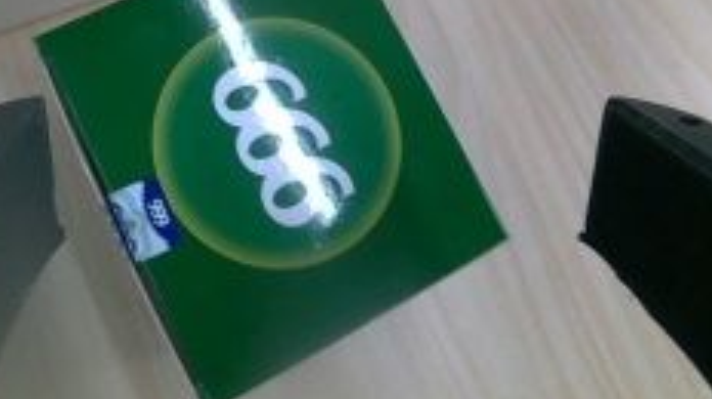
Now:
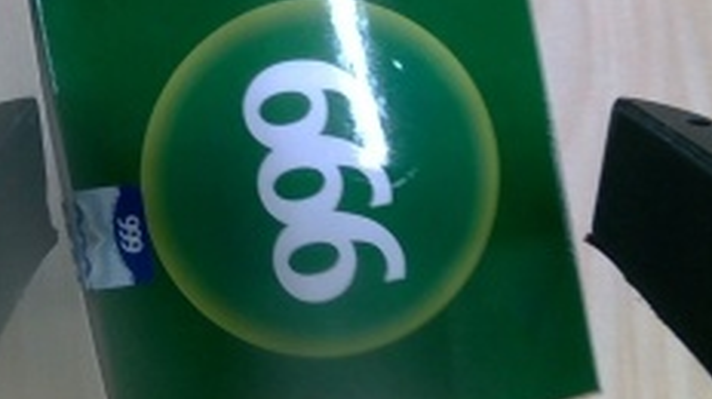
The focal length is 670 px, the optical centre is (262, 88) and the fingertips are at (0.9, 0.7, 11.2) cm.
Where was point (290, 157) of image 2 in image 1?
[256, 129]
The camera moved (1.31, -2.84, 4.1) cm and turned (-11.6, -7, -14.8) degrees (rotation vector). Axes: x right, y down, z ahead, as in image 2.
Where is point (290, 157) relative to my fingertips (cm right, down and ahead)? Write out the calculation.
In image 1: (256, 129)
Lens distortion: small
With the camera's turn undone = (256, 129) rotated by (11.6, 7, 14.8) degrees = (345, 2)
Shift in y = 2 − 157 = -155 px
Pixels from centre = 2 − 88 = -86 px
Depth = (focal length × move down − pixels from centre × move ahead) / shift = (670 × (-2.84) − (-86) × 4.1) / (-155) = (-1902.8 − (-352.6)) / (-155) = -1550.2 / (-155) = 10.0 cm
Right of the camera = (x − centre x) × depth / focal length = (290 − 262) × 10.0 / 670 = 0.4 cm
Down from the camera = (y − centre y) × depth / focal length = (157 − 88) × 10.0 / 670 = 1.0 cm
From the fingertips = (right, down, depth) − fingertips = (0.4, 1.0, 10.0) − (0.9, 0.7, 11.2) = (-0.5, 0.3, -1.2) cm
Is that point where the fingertips would close? yes
